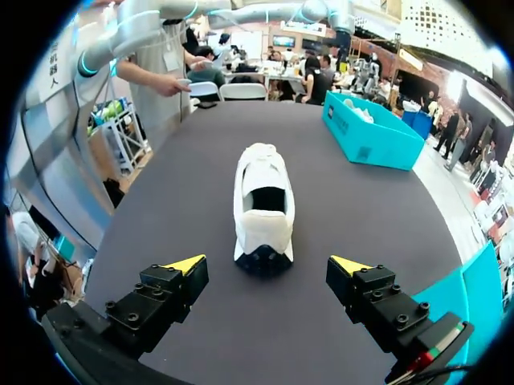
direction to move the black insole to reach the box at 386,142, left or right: right
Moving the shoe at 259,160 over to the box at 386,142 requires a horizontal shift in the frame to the right.
